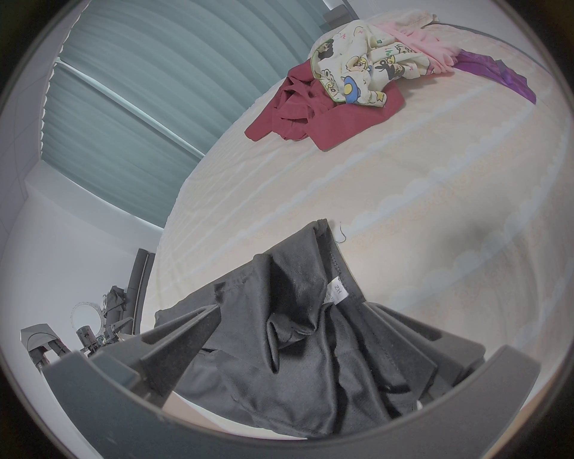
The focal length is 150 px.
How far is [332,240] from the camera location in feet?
0.49

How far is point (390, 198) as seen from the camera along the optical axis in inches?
5.04

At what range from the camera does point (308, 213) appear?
0.18 meters

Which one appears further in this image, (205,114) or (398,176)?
(205,114)

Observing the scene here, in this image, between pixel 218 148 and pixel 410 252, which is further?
pixel 218 148

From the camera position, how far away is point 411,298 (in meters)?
0.09

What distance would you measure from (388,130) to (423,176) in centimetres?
8.6

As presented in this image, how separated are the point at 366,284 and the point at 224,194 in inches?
15.01

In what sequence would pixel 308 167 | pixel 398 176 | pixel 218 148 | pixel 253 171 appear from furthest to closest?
1. pixel 218 148
2. pixel 253 171
3. pixel 308 167
4. pixel 398 176

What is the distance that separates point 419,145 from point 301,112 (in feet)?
0.59

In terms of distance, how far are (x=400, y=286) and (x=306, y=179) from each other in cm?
17.0

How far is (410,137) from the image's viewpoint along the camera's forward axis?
13.1cm

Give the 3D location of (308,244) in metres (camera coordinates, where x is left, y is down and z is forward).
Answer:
(-0.021, 0.015, 0.145)

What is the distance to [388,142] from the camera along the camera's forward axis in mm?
149

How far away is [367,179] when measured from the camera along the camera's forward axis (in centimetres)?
15.1

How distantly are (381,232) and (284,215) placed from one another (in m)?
0.12

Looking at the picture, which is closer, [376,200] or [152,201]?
[376,200]

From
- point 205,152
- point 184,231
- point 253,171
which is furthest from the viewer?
point 205,152

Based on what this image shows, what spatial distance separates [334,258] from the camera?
140 mm

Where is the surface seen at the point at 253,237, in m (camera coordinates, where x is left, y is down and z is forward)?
(0.050, 0.012, 0.231)

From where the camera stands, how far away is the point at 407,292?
0.305 feet

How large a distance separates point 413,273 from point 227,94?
1.64m

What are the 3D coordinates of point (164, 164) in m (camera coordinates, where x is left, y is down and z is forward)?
(1.373, -0.733, 1.388)
